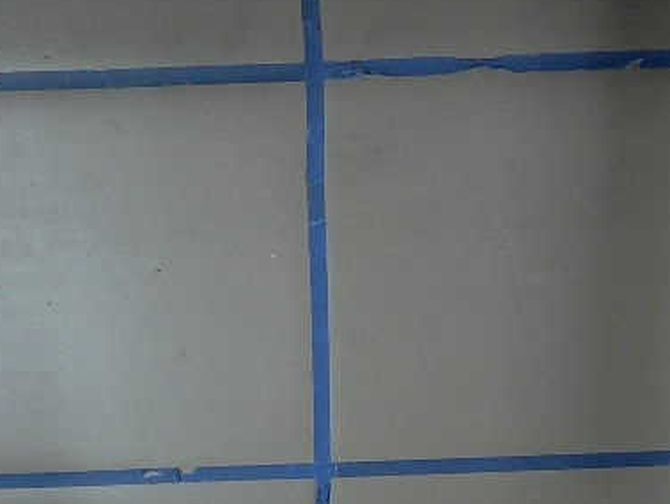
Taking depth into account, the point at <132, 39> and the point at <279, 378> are 211 mm apart.
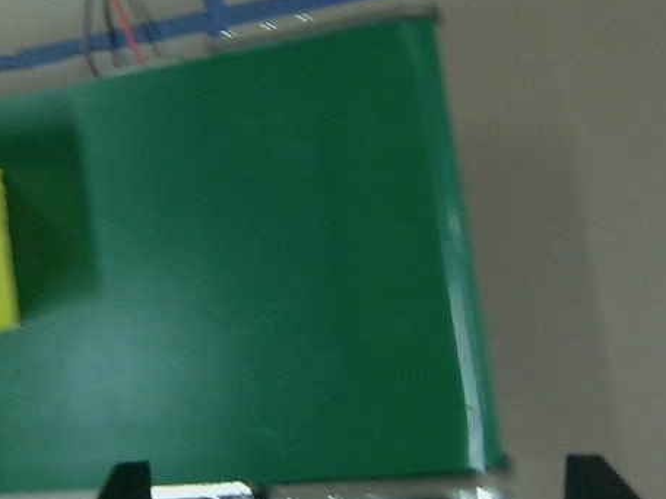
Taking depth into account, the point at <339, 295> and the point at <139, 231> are 79 mm apart.
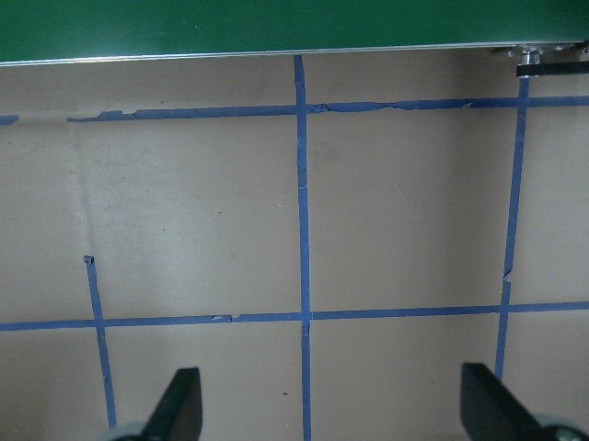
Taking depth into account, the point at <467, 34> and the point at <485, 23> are 18 mm apart.
